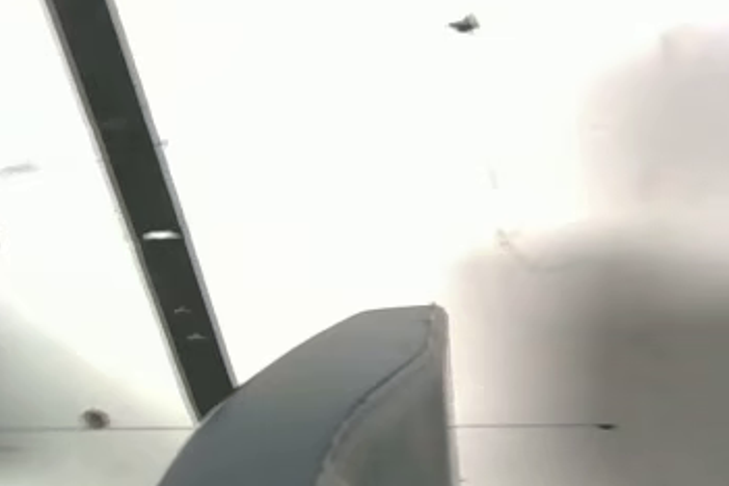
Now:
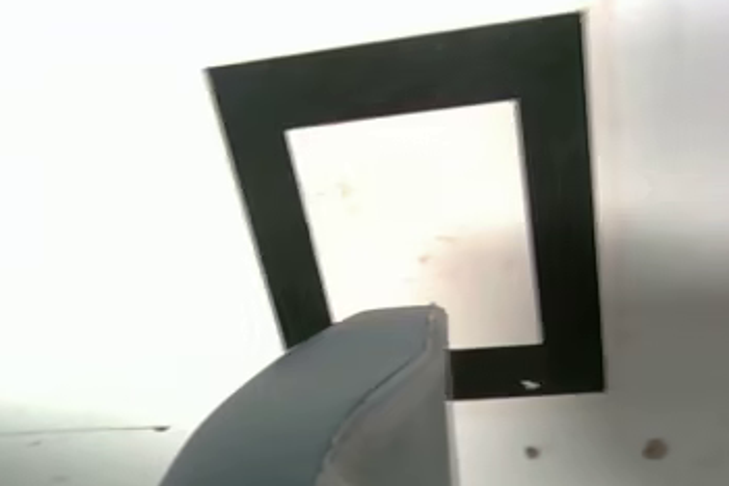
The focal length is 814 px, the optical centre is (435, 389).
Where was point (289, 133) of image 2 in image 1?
out of view
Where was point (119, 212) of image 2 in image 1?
[648, 172]
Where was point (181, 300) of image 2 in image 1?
[690, 278]
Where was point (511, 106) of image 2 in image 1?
out of view
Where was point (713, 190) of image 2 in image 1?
out of view
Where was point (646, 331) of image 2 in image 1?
out of view
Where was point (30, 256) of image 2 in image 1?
[515, 222]
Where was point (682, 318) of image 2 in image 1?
out of view
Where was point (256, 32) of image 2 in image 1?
out of view
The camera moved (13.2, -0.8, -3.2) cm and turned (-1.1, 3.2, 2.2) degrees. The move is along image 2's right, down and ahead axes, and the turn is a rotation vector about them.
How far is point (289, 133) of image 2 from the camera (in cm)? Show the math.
In image 1: out of view, so can't triangulate
Depth by eye ≈ 21.7 cm
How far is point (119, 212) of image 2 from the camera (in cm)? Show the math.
In image 1: (648, 172)
Lens distortion: small
With the camera's turn undone = (648, 172) rotated by (1.1, -3.2, -2.2) degrees = (592, 151)
Parallax in x = 592 − 119 = 473 px
Pixels from centre = 592 − 435 = 157 px
Depth = (focal length × move right − pixels from centre × move ahead) / parallax = (814 × 13.2 − 157 × (-3.2)) / 473 = (10744.8 − (-502.4)) / 473 = 11247.2 / 473 = 23.8 cm
